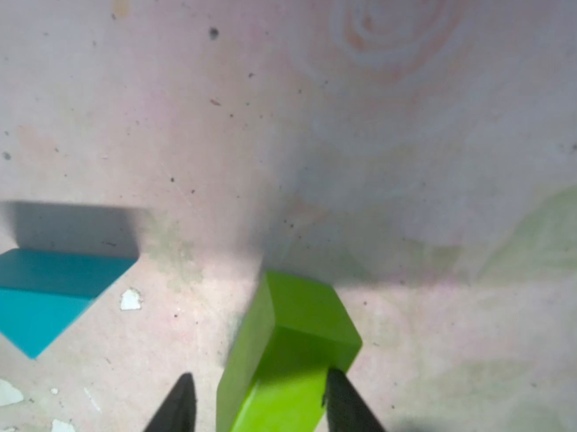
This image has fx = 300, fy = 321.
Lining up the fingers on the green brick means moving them 1.3 cm to the right and 1.8 cm up.
